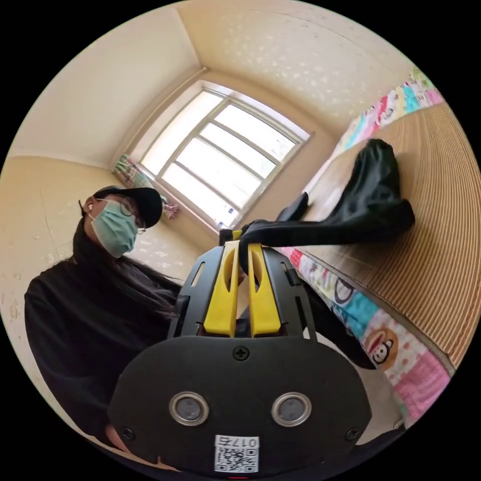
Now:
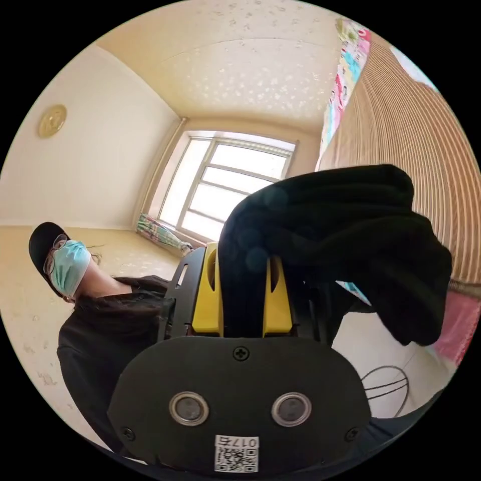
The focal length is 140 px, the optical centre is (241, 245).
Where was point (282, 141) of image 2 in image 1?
[298, 126]
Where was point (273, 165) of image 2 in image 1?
[278, 144]
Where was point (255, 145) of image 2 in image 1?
[268, 119]
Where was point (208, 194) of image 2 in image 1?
[201, 151]
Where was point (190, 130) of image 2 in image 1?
[206, 81]
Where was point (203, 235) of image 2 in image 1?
[182, 193]
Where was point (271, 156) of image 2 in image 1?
[280, 136]
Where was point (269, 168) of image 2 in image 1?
[273, 146]
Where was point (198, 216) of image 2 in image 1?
[183, 171]
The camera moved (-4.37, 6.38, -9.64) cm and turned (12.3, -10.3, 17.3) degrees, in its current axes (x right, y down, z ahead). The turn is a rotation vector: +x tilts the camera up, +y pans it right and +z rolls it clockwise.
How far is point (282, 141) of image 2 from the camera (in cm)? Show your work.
Match in image 1: (298, 126)
Lens distortion: too large to triangulate
Estimated depth: about 162.7 cm
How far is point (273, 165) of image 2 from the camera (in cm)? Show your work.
Match in image 1: (278, 144)
Lens distortion: too large to triangulate
Estimated depth: about 189.6 cm
